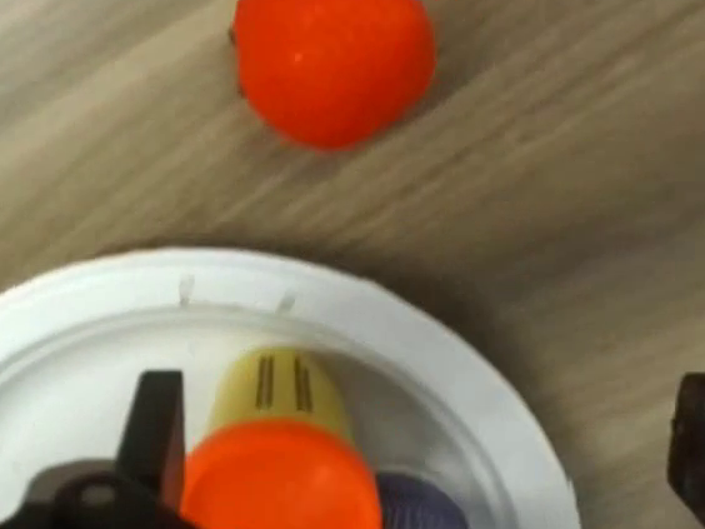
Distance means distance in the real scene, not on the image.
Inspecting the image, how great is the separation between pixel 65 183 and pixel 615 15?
0.148 metres

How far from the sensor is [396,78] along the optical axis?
0.667 feet

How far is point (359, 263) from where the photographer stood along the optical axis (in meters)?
0.256

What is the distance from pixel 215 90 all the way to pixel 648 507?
17.8cm

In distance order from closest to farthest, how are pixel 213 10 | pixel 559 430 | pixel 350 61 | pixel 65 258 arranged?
pixel 350 61 < pixel 213 10 < pixel 65 258 < pixel 559 430

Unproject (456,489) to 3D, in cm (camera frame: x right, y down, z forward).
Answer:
(3.0, 6.6, 27.1)

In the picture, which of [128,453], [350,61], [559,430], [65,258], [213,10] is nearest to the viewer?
[128,453]

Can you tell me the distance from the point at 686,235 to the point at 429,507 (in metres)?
0.101

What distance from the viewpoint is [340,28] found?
194mm

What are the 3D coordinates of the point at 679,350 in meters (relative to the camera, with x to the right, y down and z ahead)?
(0.091, 0.024, 0.268)

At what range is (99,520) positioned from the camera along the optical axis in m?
0.106

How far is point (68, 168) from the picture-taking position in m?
0.243

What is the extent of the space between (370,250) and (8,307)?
0.099 meters

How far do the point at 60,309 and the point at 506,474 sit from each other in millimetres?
131

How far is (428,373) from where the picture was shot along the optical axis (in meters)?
0.251

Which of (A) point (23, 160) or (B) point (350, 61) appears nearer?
(B) point (350, 61)

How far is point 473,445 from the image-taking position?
26.4cm

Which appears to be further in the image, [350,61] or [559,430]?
[559,430]

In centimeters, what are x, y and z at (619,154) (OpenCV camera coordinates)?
(6.9, -2.9, 24.8)

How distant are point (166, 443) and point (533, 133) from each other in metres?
0.150

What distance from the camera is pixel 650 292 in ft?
0.858

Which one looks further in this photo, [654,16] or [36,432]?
[36,432]

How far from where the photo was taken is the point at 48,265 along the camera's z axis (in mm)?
252
